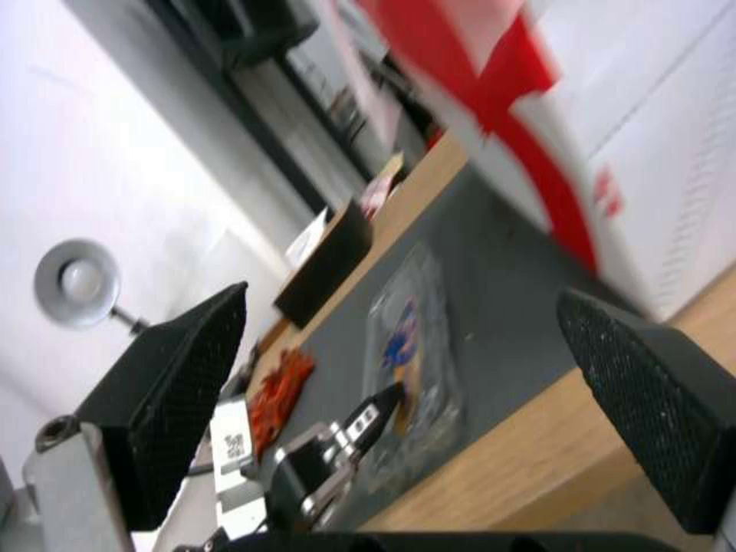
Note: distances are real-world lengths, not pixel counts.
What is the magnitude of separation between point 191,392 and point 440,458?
25.1 cm

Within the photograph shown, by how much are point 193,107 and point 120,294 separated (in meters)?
0.433

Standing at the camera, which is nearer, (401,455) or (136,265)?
(401,455)

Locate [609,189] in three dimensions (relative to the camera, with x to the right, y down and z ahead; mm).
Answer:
(121, -35, 189)

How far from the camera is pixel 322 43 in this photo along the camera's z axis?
2426mm

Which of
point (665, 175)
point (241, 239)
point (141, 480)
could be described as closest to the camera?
point (141, 480)

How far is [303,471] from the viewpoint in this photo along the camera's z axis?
0.866 feet

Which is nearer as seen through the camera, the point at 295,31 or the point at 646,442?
the point at 646,442

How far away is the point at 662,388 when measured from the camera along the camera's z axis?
0.077 meters

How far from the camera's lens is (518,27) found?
0.167m

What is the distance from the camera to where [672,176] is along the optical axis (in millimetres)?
187

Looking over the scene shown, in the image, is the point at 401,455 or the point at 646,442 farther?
the point at 401,455

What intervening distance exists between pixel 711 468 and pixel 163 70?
1098 millimetres

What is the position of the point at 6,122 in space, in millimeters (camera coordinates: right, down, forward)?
(-845, -280, 854)

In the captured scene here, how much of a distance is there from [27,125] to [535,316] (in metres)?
1.120

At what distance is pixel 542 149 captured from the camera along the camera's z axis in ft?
0.697

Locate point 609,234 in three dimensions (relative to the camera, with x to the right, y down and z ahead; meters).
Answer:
(0.132, -0.020, 0.206)

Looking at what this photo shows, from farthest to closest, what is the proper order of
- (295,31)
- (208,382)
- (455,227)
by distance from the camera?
1. (295,31)
2. (455,227)
3. (208,382)

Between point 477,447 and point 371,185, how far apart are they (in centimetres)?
126.7

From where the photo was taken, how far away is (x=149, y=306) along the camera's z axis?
1.024m

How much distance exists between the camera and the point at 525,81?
0.598 feet

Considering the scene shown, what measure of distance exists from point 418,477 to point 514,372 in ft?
0.331

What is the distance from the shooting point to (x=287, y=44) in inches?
49.11
